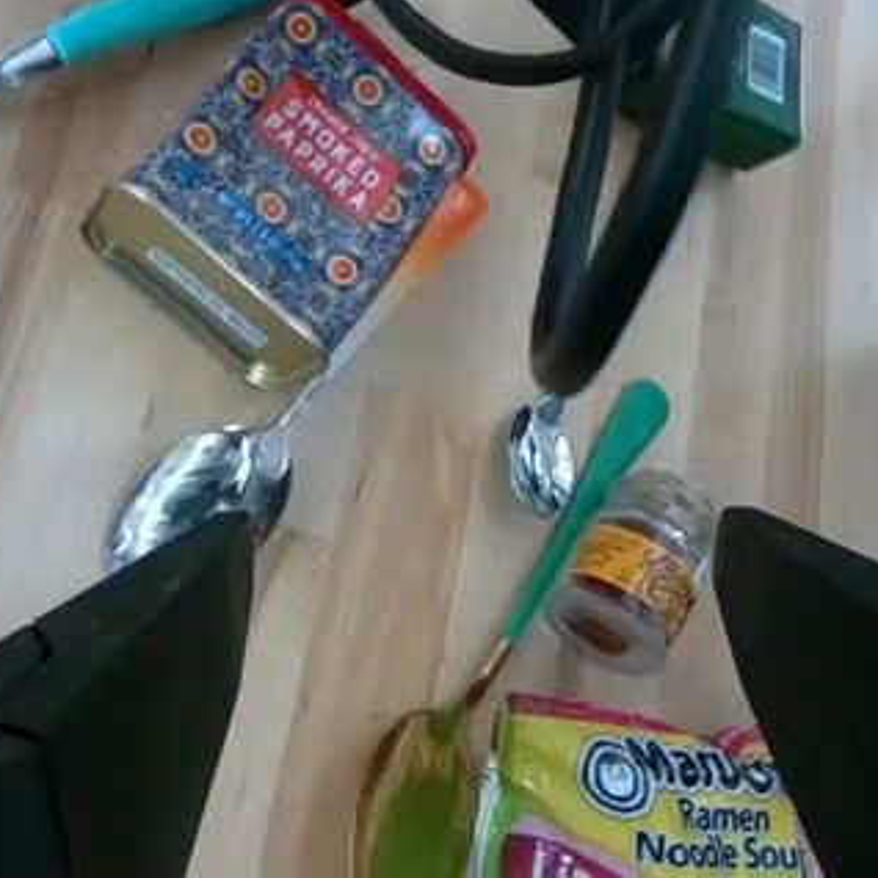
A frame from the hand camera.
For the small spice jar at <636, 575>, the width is 0.037 meters.
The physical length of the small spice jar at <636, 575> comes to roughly 0.063 meters.
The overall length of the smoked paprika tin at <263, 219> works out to 0.087 meters.
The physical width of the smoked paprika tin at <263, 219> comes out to 0.059 meters.
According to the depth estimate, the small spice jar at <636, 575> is 0.261 meters from the camera.
